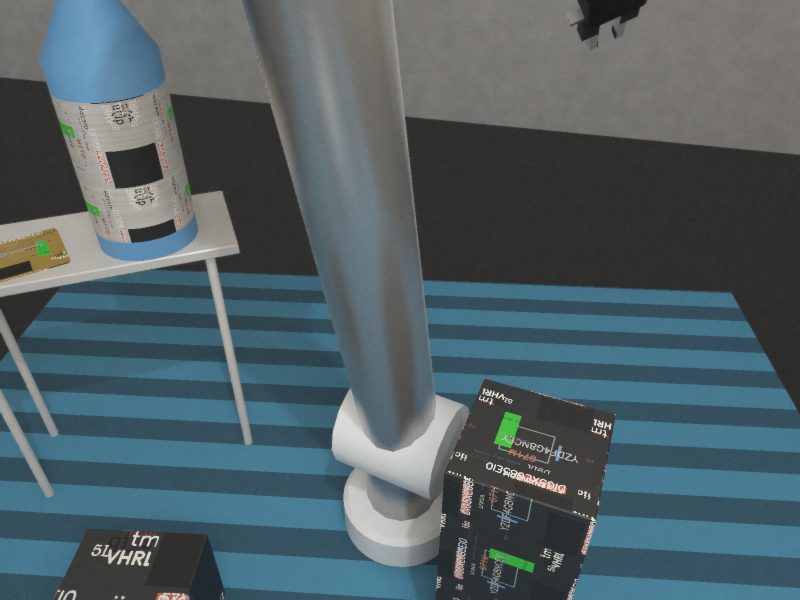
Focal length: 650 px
Q: Give me the range from the camera to the box at (521, 496).
A: Approximately 32 cm.
Q: In terms of distance from the camera, does the surface at (150, 528) exceed the surface at (551, 219)?
A: No.
Q: Seen from the camera, which is farther off, the surface at (218, 32) or the surface at (420, 305)?
A: The surface at (218, 32).
Q: How far back from the lens is the surface at (487, 515)?
A: Approximately 34 cm.
Q: Quick one: the surface at (322, 435) nearer the lens than the surface at (47, 38)?
A: No.
Q: Please estimate how far the box at (521, 496) lies from the surface at (47, 38).
A: Approximately 37 cm.
